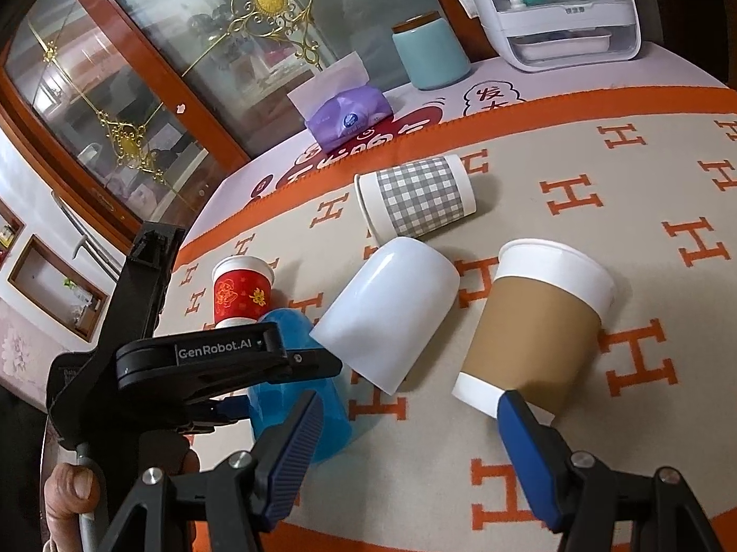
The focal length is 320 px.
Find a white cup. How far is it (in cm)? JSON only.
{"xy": [383, 319], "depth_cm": 19.4}
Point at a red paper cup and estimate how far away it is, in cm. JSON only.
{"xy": [243, 281], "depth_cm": 28.4}
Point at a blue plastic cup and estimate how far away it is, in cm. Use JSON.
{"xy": [272, 403], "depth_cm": 17.6}
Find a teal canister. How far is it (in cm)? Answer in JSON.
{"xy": [430, 52], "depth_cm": 41.0}
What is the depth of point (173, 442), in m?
0.117
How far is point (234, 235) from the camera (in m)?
0.489
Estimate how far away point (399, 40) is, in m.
0.403
